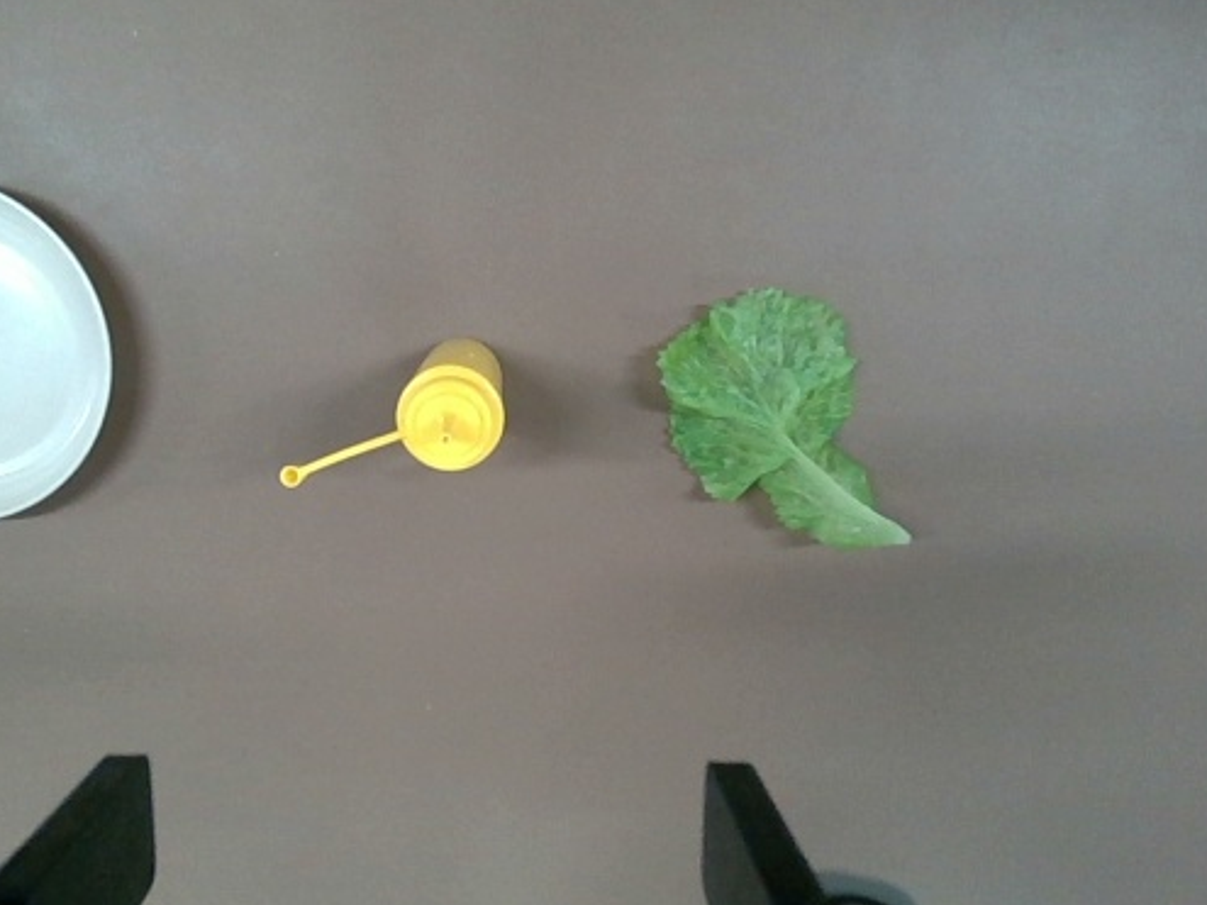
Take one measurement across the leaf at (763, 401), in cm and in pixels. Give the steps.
True size ≈ 13.9 cm
Edges: (733, 301), (803, 530)
Size in the image = √((803 − 733)² + (530 − 301)²) = 239 px
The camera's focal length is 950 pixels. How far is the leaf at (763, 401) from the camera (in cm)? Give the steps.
Distance from the camera = focal length × true size / size in the image = 950 × 13.9 / 239 = 55.3 cm
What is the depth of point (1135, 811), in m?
0.605
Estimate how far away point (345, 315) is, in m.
0.550
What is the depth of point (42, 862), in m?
0.117
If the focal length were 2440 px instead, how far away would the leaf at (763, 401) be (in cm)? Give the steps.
Distance from the camera = focal length × true size / size in the image = 2440 × 13.9 / 239 = 141.9 cm
